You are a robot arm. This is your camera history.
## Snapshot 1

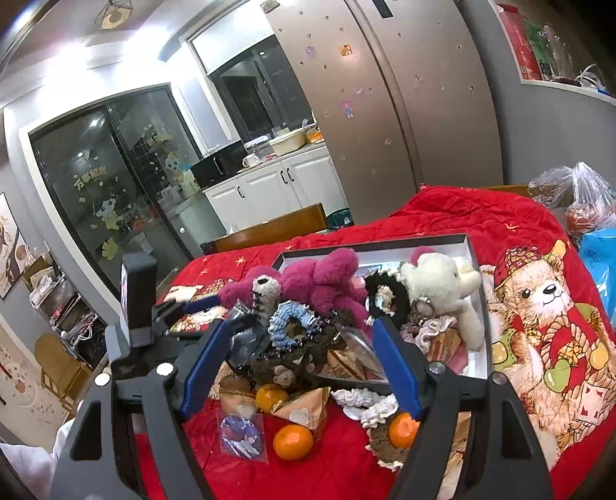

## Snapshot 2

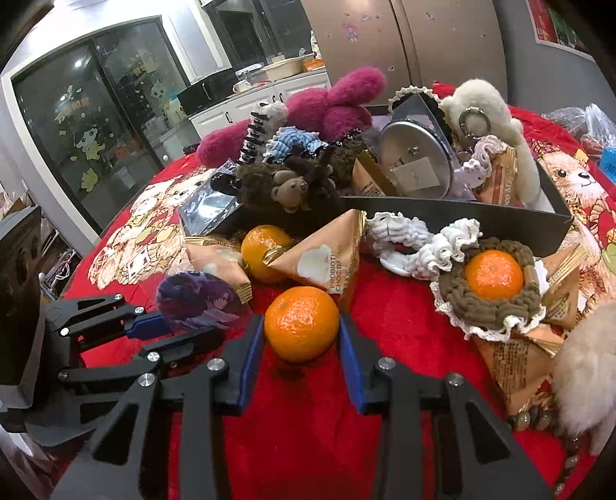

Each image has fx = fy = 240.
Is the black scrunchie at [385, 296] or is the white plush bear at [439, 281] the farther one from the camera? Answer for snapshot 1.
The black scrunchie.

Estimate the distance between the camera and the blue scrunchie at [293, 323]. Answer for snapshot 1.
264 mm.

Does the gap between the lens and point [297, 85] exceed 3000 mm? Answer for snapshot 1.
No.

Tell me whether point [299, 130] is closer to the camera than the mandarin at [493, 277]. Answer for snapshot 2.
No.

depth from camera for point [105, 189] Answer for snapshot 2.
1204 mm.

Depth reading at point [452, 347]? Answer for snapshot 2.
96 mm.

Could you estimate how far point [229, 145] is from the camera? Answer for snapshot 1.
1823 mm.

